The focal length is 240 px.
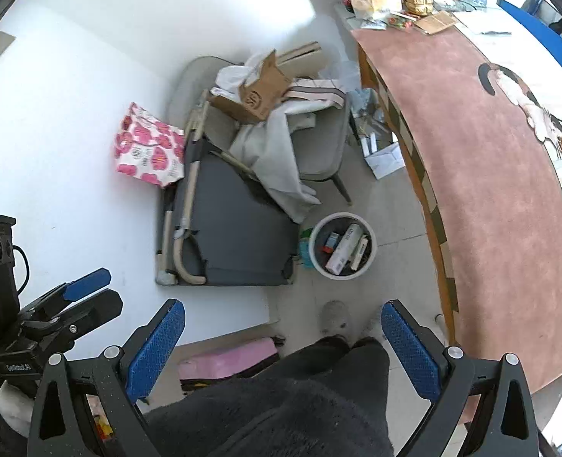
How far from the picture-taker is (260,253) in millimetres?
897

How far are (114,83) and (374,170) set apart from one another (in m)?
1.138

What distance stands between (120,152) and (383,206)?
103.5cm

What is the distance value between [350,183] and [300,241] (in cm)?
37.3

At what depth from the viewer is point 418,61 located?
1.189 ft

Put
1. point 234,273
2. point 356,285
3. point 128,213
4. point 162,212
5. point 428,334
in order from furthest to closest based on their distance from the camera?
point 356,285 > point 234,273 > point 162,212 > point 128,213 > point 428,334

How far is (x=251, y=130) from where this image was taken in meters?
0.763

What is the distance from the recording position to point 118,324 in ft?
1.433

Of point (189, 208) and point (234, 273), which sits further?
point (234, 273)

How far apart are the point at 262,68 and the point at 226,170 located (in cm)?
34.5

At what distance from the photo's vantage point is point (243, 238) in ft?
2.631

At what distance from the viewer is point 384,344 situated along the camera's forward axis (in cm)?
85.8

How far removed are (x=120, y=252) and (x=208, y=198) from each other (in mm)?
290

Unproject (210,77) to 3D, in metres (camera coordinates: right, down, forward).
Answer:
(-0.253, -0.541, 0.698)

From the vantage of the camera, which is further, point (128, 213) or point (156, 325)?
point (128, 213)

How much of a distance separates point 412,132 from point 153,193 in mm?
687

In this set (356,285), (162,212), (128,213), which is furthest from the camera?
(356,285)

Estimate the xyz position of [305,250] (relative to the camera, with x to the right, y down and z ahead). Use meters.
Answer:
(0.115, 0.102, 1.110)

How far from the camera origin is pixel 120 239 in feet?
1.650

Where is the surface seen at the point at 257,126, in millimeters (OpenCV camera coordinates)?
(-79, -339, 736)

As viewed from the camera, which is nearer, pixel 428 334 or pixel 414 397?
pixel 428 334

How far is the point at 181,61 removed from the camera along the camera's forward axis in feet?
2.227

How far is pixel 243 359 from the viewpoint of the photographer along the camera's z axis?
2.633 ft
